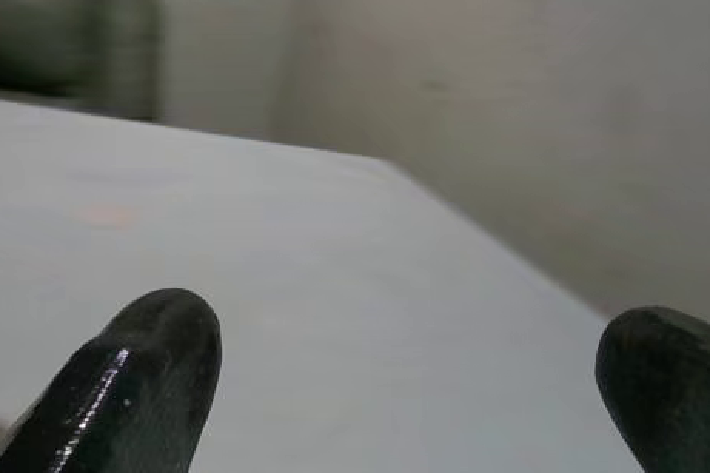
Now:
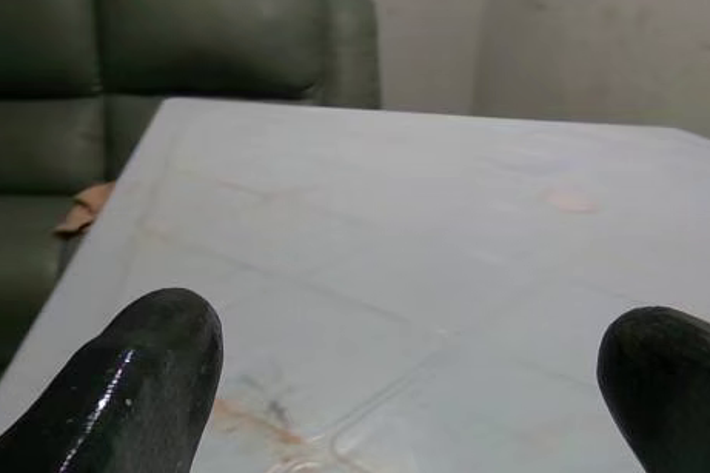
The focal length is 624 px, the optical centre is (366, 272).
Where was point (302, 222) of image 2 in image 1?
out of view
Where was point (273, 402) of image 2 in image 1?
out of view
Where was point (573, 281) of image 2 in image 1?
[24, 309]
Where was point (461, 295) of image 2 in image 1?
out of view
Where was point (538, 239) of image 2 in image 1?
[53, 259]
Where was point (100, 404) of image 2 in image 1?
on the gripper
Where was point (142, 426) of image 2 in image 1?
on the gripper
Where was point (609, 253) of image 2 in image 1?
[124, 281]
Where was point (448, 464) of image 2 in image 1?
out of view
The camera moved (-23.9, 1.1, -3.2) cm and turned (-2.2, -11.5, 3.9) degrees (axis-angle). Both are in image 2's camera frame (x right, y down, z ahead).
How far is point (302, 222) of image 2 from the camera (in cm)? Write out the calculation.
Match in image 1: out of view, so can't triangulate
Depth by eye ~ 44.2 cm
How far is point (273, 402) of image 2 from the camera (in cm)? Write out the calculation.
Match in image 1: out of view, so can't triangulate
Depth by eye ~ 25.8 cm
